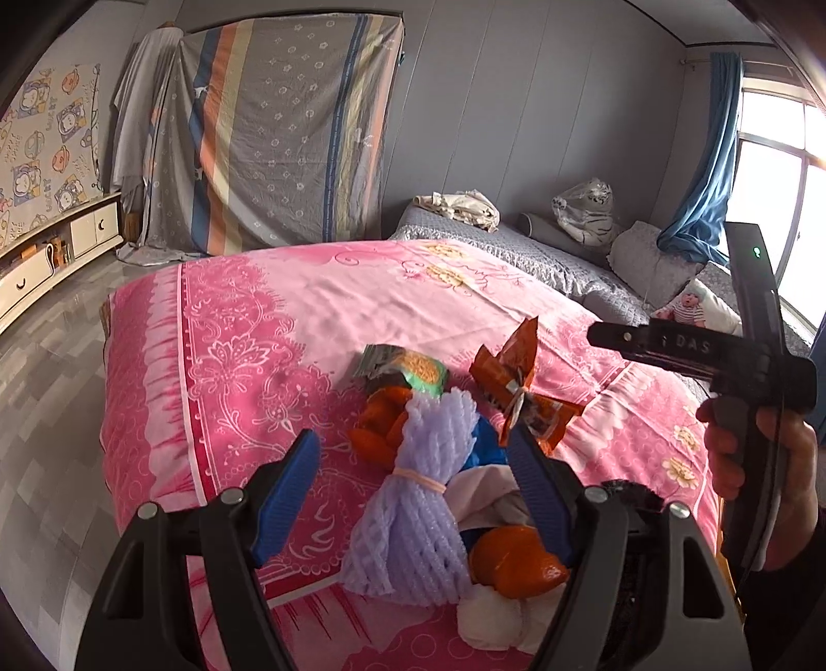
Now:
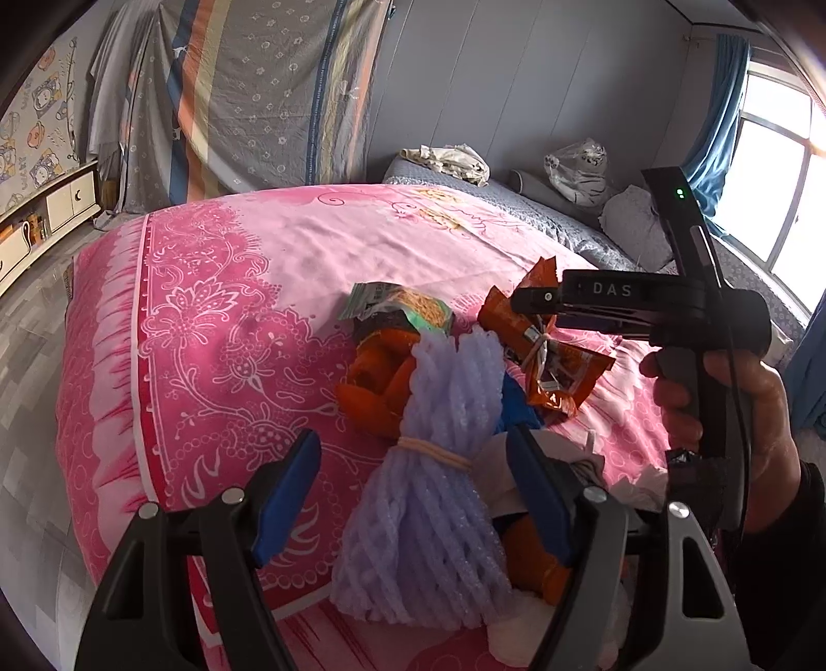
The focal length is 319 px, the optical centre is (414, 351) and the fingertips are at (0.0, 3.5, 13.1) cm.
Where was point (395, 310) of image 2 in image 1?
[396, 372]
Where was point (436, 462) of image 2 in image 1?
[418, 484]
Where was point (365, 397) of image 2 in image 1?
[372, 438]
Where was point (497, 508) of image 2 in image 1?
[468, 523]
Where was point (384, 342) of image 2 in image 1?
[388, 396]
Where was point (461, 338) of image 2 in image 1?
[443, 397]
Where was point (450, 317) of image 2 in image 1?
[445, 374]
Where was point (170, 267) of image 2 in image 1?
[208, 321]
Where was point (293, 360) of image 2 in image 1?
[317, 408]
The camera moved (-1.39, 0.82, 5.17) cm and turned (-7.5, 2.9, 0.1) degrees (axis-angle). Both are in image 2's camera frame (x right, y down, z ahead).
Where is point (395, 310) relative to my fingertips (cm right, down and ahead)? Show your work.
In image 1: (396, 372)
Lens distortion: small
Without the rotation = (396, 372) rotated by (7.5, -2.9, -0.1) degrees = (380, 330)
Shift in y = 330 - 310 = 20 px
Pixels from centre = 330 - 351 = -21 px
Depth = (focal length * move down - pixels from centre * move ahead) / shift = (319 * 0.82 - (-21) * 5.17) / 20 = (261.58 - (-108.57)) / 20 = 370.15 / 20 = 18.5 cm
Right of the camera = (x - centre x) * depth / focal length = (395 - 414) * 18.5 / 319 = -1.1 cm
Down from the camera = (y - centre y) * depth / focal length = (310 - 351) * 18.5 / 319 = -2.4 cm
Offset = (right, down, depth) - fingertips = (-1.1, -2.4, 18.5) - (0.0, 3.5, 13.1) = (-1.1, -5.9, 5.4) cm
If I closed now, would that point be between the fingertips? no
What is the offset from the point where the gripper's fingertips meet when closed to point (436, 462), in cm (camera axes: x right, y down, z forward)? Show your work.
In image 1: (418, 484)
Lens distortion: small
Without the rotation = (418, 484) rotated by (7.5, -2.9, -0.1) degrees = (402, 437)
Shift in x = 402 - 436 = -34 px
Pixels from centre = 402 - 414 = -12 px
Depth = (focal length * move right - pixels from centre * move ahead) / shift = (319 * (-1.39) - (-12) * 5.17) / (-34) = (-443.41 - (-62.04)) / (-34) = -381.37 / (-34) = 11.2 cm
Right of the camera ≈ 0.8 cm
Down from the camera ≈ 4.1 cm
Offset = (right, down, depth) - fingertips = (0.8, 4.1, 11.2) - (0.0, 3.5, 13.1) = (0.8, 0.6, -1.9) cm
If I closed now, would that point be between the fingertips? yes
